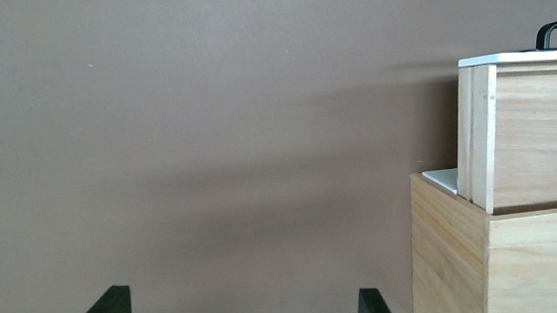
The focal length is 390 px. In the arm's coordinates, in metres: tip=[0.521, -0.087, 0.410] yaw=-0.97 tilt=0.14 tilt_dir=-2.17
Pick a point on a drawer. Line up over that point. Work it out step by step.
Drawer: pixel (531, 131)
Going straight down, the gripper lands at: (249, 130)
Gap right in the picture ≈ 0.330 m
Gap up in the picture ≈ 0.015 m
Picture right, in the arm's axes = (cos(yaw), sin(yaw)) = (cos(-0.97), sin(-0.97)) = (0.565, -0.825)
Picture up, in the arm's axes = (-sin(yaw), cos(yaw)) = (0.825, 0.565)
Move = gap right × picture right + gap up × picture up = 0.330 × (0.565, -0.825) + 0.015 × (0.825, 0.565) = (0.199, -0.264) m
Goal = tip + move = (0.521, -0.087) + (0.199, -0.264) = (0.720, -0.351) m
Length of the move = √(0.199² + (-0.264)²) = 0.331 m
Lined up before the move (within 0.02 m)? 0.331 ≥ 0.02, so no
